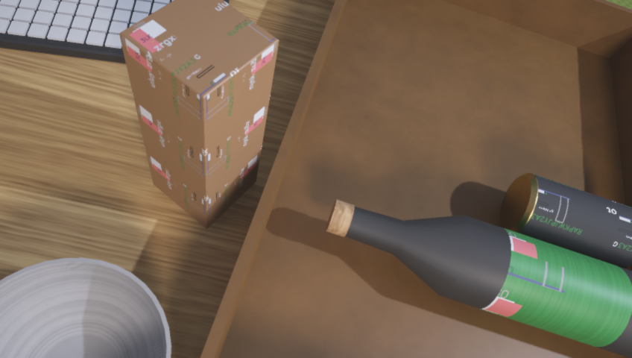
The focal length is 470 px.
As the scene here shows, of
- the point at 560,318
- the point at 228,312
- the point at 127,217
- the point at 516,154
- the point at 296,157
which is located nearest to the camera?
the point at 228,312

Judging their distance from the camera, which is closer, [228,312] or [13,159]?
[228,312]

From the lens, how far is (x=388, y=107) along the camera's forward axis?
0.55 meters

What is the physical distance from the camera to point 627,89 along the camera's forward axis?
2.002ft

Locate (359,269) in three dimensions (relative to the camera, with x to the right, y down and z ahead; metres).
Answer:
(0.041, 0.085, 0.442)

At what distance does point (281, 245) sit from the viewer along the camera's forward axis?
0.44 m

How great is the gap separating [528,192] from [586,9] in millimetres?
330

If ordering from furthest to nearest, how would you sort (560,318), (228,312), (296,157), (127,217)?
1. (296,157)
2. (127,217)
3. (560,318)
4. (228,312)

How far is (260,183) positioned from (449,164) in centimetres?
21.3

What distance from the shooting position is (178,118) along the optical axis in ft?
1.02

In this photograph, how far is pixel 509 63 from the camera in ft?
2.05

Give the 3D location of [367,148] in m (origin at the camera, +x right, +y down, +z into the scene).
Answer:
(0.057, -0.034, 0.514)

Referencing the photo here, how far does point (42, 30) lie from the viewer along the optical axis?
49.1 cm

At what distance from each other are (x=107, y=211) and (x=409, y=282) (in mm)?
287

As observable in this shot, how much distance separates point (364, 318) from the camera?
1.379 ft

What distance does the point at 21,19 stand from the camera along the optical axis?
493mm

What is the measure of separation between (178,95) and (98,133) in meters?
0.22

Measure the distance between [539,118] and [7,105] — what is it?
59.6 centimetres

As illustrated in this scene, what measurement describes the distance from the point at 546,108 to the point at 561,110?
2.1 cm

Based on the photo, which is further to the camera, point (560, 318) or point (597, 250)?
point (597, 250)

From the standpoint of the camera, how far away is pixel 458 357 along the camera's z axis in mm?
419

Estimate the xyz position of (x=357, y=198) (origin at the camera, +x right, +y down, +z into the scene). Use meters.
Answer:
(0.042, 0.020, 0.480)

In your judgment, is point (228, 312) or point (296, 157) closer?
point (228, 312)
